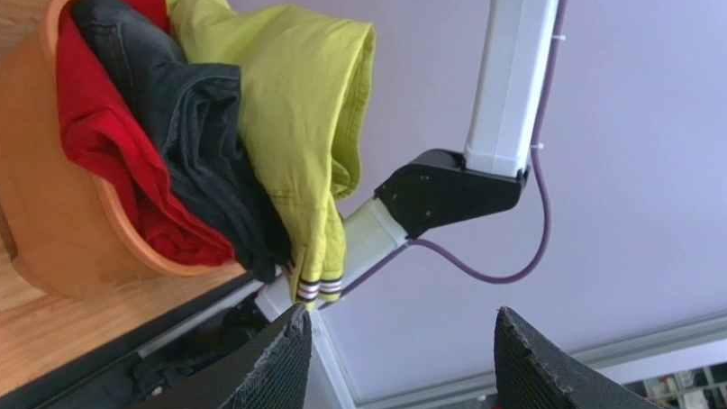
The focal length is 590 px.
Let me know the depth of point (394, 357). Answer in cm. Round it. Answer: The camera sees point (394, 357) at a depth of 97 cm.
Let me know the depth of point (716, 76). Answer in cm. Round it. Answer: The camera sees point (716, 76) at a depth of 72 cm.
Let me know the depth of point (122, 341). Answer in cm. Round it. Answer: The camera sees point (122, 341) at a depth of 66 cm.
Let me know the depth of point (695, 102). Answer in cm. Round it. Answer: The camera sees point (695, 102) at a depth of 74 cm.
Let me know the depth of point (30, 127). Answer in cm. Round it. Answer: The camera sees point (30, 127) at a depth of 52 cm.
Let me know the depth of point (136, 112). Answer in cm. Round it. Answer: The camera sees point (136, 112) at a depth of 46 cm.
What's the depth to point (140, 283), in cm? Round it. Answer: Point (140, 283) has a depth from the camera of 70 cm.
need distance point (136, 112) to point (30, 127)
Answer in cm. Round it. Answer: The 3D distance between point (136, 112) and point (30, 127) comes to 12 cm.
